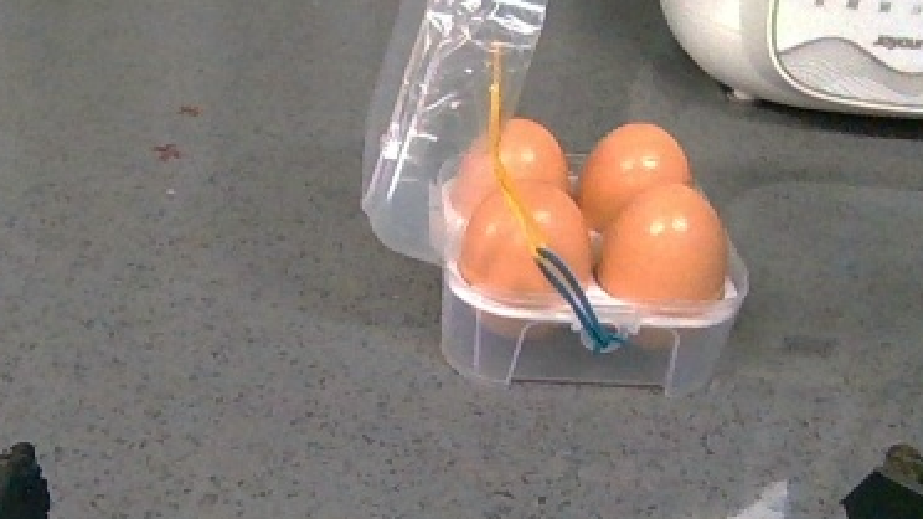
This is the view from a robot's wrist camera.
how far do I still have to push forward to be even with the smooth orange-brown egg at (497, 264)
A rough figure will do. ~20 centimetres
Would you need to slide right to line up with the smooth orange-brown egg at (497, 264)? yes
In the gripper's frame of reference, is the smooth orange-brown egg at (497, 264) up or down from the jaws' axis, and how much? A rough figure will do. down 9 centimetres
